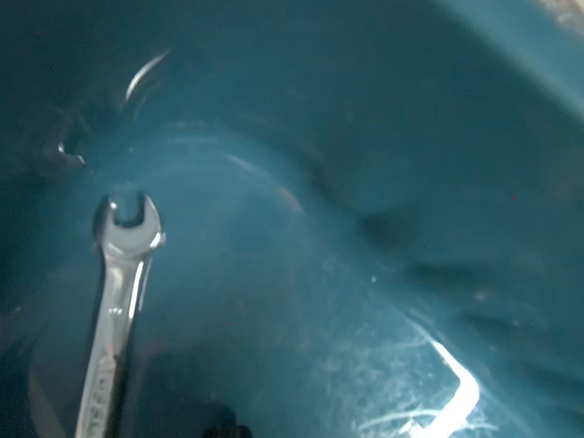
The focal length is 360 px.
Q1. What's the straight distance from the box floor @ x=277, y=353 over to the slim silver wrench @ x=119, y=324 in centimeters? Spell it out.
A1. four centimetres

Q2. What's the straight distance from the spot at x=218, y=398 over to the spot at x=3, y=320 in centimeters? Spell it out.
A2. six centimetres

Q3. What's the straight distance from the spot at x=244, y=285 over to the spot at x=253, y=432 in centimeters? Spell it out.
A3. four centimetres

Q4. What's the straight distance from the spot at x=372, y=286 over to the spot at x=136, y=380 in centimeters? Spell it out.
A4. seven centimetres

